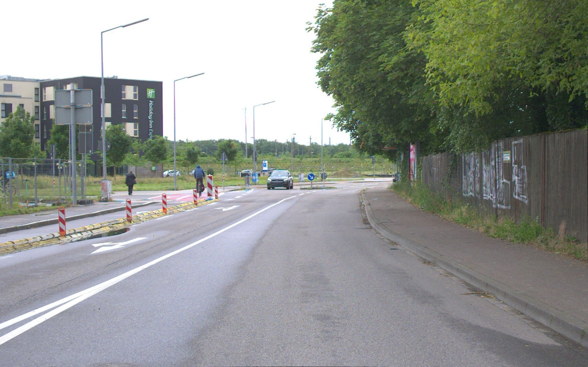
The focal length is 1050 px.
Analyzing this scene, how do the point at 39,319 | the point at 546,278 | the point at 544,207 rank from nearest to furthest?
the point at 39,319, the point at 546,278, the point at 544,207

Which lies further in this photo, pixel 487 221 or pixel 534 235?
pixel 487 221

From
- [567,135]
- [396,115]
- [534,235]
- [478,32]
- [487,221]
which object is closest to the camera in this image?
[478,32]

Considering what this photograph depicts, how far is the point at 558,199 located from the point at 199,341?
457 inches

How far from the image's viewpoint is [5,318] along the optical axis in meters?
11.0

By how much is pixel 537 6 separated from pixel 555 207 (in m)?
9.61

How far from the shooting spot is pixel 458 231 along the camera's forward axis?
24310mm

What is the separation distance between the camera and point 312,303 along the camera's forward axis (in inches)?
495

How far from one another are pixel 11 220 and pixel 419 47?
19486mm

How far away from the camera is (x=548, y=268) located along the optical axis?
15.5 m

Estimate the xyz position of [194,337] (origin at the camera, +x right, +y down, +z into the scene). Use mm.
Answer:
(-908, 1467, 9798)

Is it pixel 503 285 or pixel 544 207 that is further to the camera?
pixel 544 207

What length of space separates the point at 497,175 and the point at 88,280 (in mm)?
13070

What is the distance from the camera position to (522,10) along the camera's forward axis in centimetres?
1080

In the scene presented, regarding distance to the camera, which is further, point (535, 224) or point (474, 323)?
point (535, 224)

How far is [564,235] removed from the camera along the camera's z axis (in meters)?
19.1

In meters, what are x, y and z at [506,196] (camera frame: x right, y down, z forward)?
(4.85, 0.38, 23.67)

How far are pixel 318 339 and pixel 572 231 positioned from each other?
992 centimetres

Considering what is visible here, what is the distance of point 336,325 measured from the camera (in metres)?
10.8

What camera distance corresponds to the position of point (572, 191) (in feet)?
61.6

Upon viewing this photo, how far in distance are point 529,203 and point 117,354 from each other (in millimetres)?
14288

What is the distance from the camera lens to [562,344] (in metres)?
9.76

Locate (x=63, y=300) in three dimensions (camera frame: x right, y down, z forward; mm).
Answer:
(-2735, 1441, 12567)
